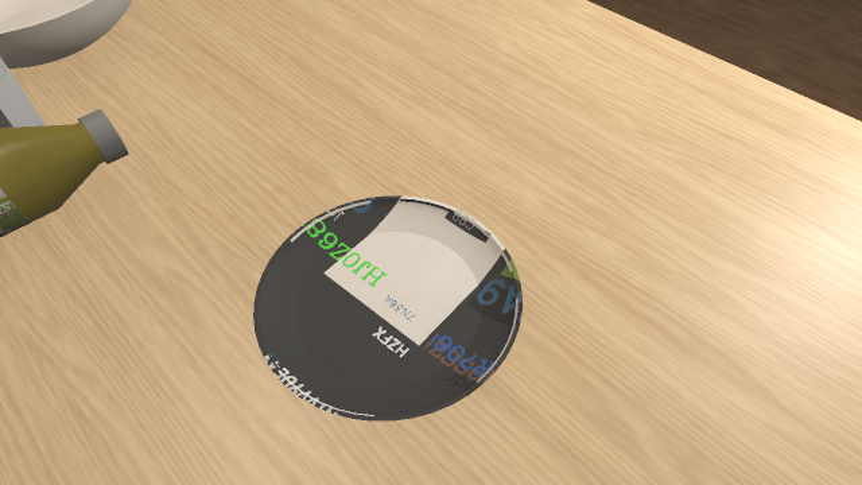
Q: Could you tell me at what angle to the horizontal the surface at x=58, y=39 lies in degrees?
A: 59
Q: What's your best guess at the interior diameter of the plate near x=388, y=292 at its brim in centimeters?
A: 13.0
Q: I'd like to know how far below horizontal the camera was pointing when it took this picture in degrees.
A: 51
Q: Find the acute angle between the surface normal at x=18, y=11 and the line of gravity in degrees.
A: 5
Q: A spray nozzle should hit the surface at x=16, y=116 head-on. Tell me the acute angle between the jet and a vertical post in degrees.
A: 90
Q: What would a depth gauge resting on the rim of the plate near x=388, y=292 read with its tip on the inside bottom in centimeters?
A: 0.9
